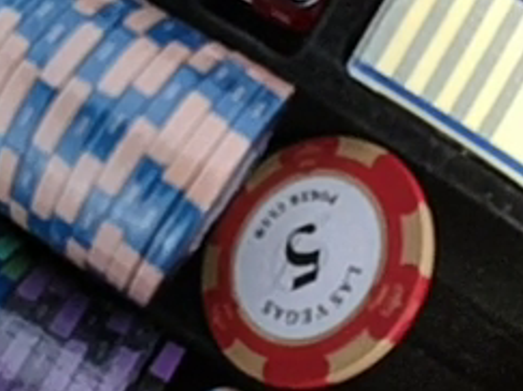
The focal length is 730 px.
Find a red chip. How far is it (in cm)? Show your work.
Position in the image: (323, 250)
Opposite edges: (254, 375), (388, 152)
Size in pixels = √((388 − 254)² + (375 − 152)²) = 260 px
Physical size ≈ 3.9 cm
Distance = focal length × physical size ÷ size in pixels = 730 × 3.9 ÷ 260 = 10.9 cm
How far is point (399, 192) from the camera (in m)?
0.101
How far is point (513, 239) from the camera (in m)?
0.103
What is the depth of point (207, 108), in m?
0.091
